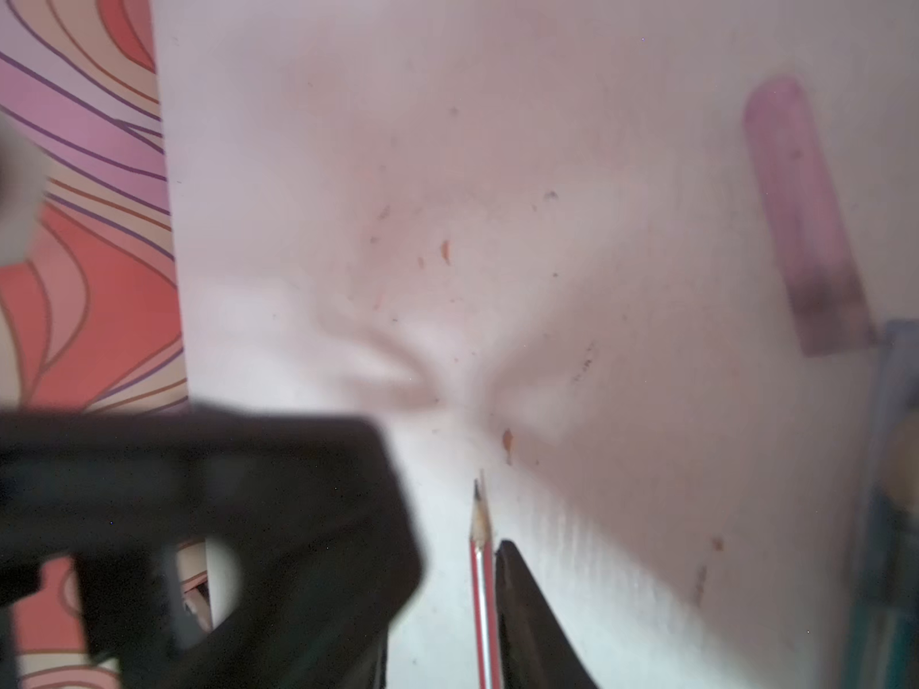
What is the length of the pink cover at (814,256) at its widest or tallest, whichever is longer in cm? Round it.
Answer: 5 cm
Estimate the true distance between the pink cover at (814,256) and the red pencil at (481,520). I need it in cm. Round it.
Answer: 11 cm
